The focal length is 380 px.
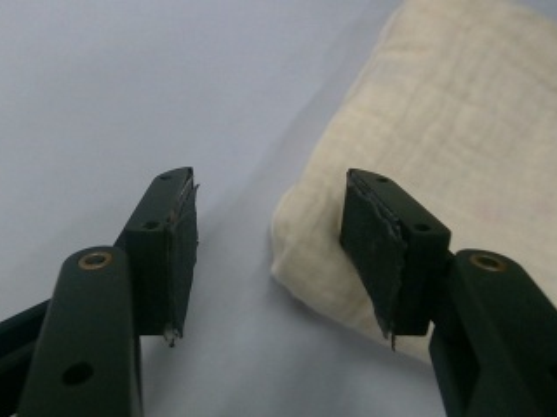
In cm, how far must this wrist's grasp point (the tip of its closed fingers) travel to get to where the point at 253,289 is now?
2.8

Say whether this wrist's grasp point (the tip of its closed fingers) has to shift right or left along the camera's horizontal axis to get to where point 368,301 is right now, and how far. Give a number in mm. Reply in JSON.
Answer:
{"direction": "right", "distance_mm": 26}

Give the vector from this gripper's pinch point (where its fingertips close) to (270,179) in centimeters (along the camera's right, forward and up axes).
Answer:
(-0.3, 2.8, 1.3)

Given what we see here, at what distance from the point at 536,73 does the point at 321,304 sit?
0.155 metres

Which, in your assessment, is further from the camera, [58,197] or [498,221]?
[498,221]

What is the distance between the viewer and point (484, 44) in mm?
181

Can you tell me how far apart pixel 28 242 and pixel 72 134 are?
0.137 ft

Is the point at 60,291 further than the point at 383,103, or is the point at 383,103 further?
the point at 383,103

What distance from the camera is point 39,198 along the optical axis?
0.121 meters

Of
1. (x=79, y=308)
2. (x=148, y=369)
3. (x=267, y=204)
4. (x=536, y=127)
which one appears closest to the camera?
(x=79, y=308)

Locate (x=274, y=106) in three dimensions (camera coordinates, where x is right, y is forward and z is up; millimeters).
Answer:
(-2, 153, 41)

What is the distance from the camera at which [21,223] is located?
11.6cm

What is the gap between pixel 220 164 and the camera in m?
0.138

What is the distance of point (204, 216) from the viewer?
0.426 feet

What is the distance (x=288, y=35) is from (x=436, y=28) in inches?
2.66

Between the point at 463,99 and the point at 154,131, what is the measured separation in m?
0.130

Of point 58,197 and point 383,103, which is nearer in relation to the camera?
point 58,197

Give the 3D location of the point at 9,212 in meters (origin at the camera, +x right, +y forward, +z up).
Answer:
(-0.089, 0.117, -0.001)

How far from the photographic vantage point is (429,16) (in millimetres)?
179

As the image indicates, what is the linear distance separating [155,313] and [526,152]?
0.548 feet

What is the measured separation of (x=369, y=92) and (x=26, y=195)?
5.24 inches

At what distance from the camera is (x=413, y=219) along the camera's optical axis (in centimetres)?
8.3

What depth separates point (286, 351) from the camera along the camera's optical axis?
0.118 m

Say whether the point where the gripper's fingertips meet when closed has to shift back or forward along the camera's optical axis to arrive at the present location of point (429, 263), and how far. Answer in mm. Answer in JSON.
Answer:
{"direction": "back", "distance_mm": 32}

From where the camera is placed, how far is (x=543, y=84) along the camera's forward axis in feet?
0.606

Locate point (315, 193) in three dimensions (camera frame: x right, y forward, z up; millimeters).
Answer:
(12, 125, 5)

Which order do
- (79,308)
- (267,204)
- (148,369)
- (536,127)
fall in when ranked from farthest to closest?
(536,127), (267,204), (148,369), (79,308)
